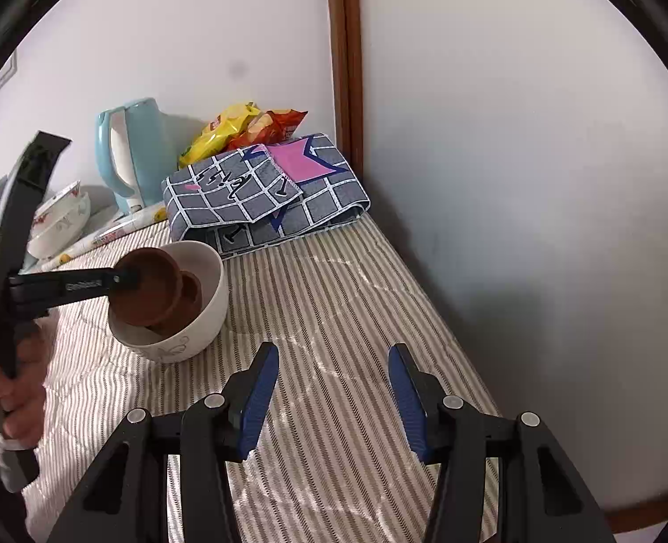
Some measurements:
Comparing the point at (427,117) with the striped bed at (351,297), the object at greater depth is the point at (427,117).
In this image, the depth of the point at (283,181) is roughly 0.35m.
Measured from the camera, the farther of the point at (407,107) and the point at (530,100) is the point at (407,107).
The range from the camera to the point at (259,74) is 0.45m.
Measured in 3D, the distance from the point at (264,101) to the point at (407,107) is 0.31m.
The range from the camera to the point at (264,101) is 0.49m.
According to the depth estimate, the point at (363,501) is 0.14m from the camera.
